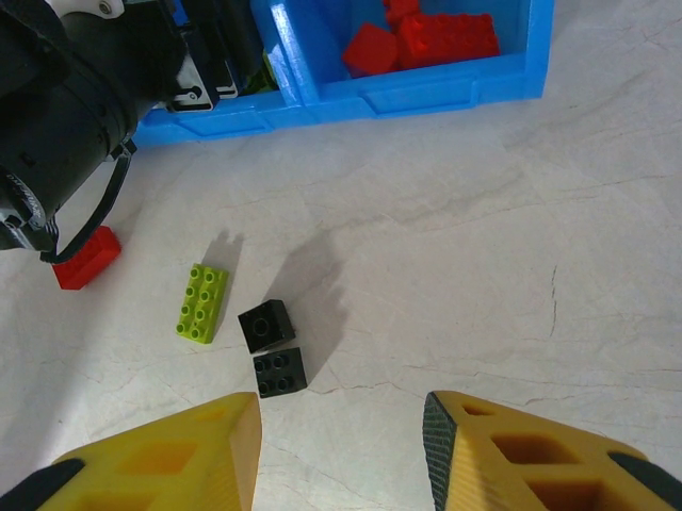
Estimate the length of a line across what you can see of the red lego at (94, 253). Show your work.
Physical size ≈ 6.8 cm
Edges: (60, 283), (114, 237)
Size in pixels = √((114 - 60)² + (283 - 237)²) = 71 px
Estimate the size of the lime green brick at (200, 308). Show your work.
Physical size ≈ 6.1 cm
Edges: (192, 340), (211, 269)
Size in pixels = √((211 - 192)² + (340 - 269)²) = 73 px
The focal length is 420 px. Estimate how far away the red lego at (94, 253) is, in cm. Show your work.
Depth = focal length × physical size / size in pixels = 420 × 6.8 / 71 = 40.2 cm
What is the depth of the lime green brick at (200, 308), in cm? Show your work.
Depth = focal length × physical size / size in pixels = 420 × 6.1 / 73 = 35.1 cm
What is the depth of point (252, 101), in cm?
30.3
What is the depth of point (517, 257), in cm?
28.0
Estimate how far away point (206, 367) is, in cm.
35.4
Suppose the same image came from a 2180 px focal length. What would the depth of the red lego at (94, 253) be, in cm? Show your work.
Depth = focal length × physical size / size in pixels = 2180 × 6.8 / 71 = 208.8 cm
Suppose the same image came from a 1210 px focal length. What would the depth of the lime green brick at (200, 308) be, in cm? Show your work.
Depth = focal length × physical size / size in pixels = 1210 × 6.1 / 73 = 101.1 cm
